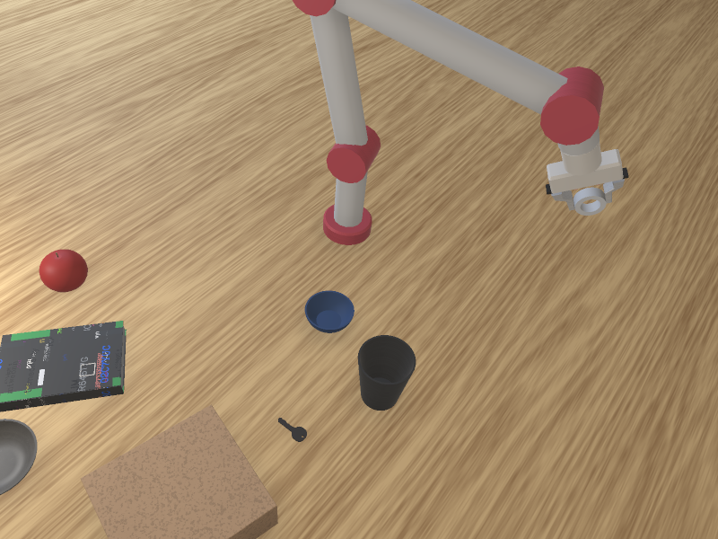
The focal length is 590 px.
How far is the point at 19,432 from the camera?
883 mm

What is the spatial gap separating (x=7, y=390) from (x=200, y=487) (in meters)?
0.366

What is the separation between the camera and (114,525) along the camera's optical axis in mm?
757

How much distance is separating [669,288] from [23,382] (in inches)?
47.43

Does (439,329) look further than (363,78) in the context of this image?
No

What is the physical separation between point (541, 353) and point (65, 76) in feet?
4.466

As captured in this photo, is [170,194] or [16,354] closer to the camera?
[16,354]

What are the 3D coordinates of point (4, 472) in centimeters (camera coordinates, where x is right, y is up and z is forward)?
(-51.2, -29.3, 85.3)

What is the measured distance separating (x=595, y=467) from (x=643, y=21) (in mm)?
1748

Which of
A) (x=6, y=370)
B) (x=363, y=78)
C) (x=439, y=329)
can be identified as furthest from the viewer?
(x=363, y=78)

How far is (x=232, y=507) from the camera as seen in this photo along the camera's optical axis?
2.572 ft

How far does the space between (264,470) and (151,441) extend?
172mm

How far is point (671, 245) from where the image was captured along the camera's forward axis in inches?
51.26

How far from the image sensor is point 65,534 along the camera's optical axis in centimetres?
80.9

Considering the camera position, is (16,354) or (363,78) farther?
(363,78)

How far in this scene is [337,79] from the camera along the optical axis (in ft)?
3.198

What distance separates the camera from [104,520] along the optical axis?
76.0 centimetres

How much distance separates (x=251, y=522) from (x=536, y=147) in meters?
1.139

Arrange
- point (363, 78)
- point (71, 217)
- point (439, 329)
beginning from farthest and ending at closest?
point (363, 78), point (71, 217), point (439, 329)

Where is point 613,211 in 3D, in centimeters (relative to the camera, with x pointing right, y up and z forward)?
(58.7, 13.3, 136.3)

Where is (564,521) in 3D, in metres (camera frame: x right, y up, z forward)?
(0.306, -0.374, 0.877)

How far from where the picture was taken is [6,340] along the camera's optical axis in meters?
0.973

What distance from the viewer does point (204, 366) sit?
1.002 m
